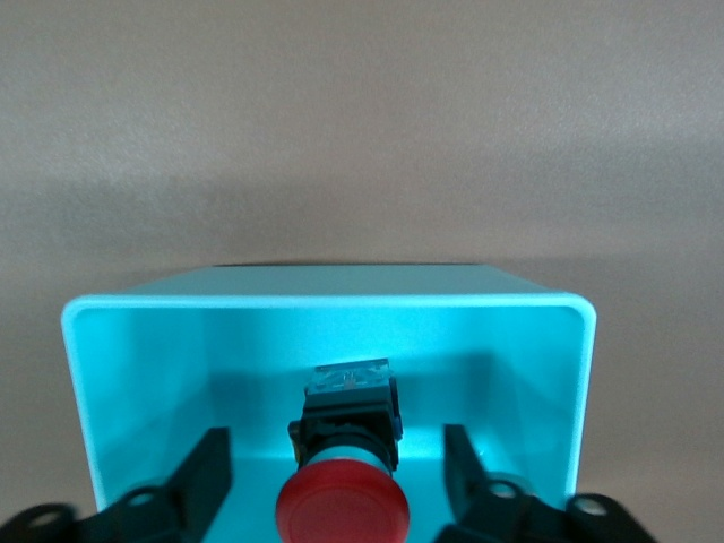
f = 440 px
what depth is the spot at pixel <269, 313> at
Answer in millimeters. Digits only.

190

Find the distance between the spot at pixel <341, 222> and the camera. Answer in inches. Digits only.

7.1

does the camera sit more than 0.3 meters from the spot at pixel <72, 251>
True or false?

False

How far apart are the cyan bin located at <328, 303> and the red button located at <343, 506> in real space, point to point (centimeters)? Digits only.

5.5

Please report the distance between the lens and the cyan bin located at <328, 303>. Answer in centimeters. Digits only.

11.8

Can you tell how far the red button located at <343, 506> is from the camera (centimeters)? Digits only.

11.8

